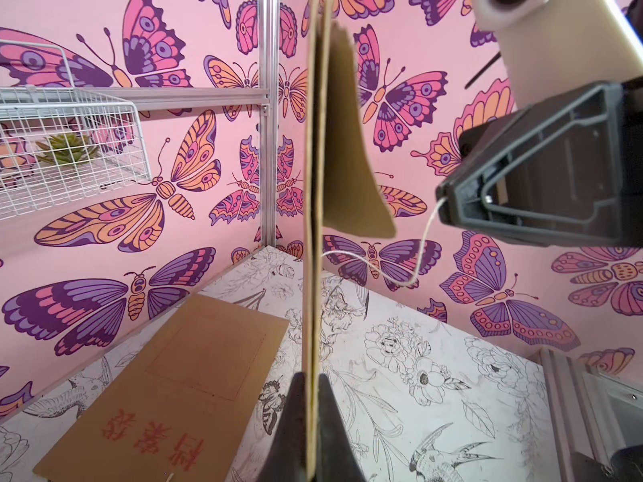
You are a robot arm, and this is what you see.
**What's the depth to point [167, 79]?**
~47.7 cm

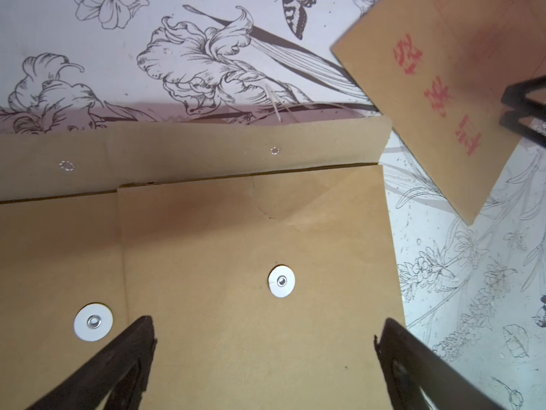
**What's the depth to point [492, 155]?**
~28.7 cm

